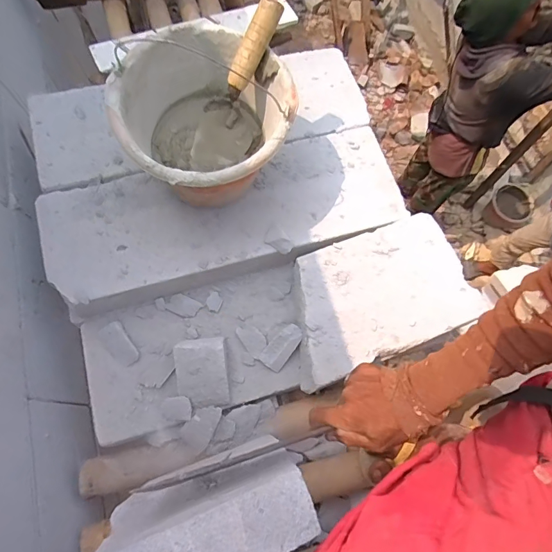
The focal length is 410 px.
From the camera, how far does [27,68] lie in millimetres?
928

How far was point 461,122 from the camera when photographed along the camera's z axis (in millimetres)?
1939

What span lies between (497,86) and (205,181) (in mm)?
1681

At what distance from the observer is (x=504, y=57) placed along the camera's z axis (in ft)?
5.291

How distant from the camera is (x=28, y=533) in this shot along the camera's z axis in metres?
0.529

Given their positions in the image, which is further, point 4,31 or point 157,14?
point 157,14

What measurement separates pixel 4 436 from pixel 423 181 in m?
2.374

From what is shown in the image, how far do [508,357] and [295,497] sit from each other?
23.1 centimetres

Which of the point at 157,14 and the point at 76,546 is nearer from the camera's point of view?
the point at 76,546

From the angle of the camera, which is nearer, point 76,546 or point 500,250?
point 76,546

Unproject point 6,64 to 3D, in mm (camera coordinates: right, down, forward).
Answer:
(-541, -424, 830)

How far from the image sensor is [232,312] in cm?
70.4

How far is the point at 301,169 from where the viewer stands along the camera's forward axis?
728mm

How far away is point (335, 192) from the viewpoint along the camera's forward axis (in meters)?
0.716

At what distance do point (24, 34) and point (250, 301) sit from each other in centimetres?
89.7

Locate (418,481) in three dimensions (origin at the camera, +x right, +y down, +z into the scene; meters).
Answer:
(0.114, 0.164, 0.330)

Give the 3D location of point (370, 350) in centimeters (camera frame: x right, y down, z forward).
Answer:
(14.0, 11.1, 61.4)

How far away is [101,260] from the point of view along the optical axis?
0.652 meters

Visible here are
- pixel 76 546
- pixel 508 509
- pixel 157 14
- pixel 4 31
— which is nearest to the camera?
pixel 508 509

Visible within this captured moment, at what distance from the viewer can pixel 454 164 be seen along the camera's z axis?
2148mm

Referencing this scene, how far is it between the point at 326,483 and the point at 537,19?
6.220 ft

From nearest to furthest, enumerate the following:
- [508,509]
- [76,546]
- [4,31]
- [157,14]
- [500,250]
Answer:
[508,509], [76,546], [4,31], [157,14], [500,250]

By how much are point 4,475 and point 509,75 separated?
1.972m
